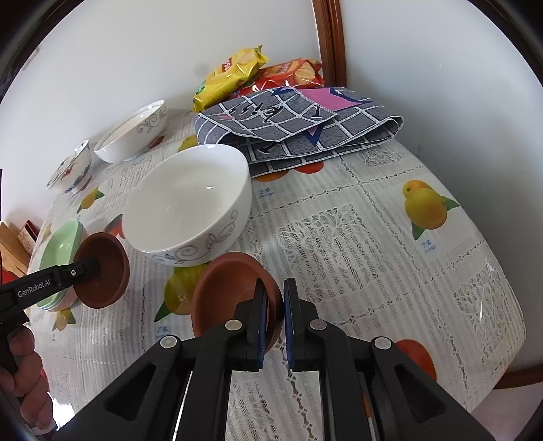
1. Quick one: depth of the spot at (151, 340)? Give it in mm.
About 143 mm.
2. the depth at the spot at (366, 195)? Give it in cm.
About 19.7 cm.
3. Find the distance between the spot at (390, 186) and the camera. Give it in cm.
About 20.0 cm.
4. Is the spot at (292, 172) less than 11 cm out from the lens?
No.
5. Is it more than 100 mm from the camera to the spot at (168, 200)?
Yes.
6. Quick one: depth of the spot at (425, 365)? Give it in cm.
About 10.0 cm.
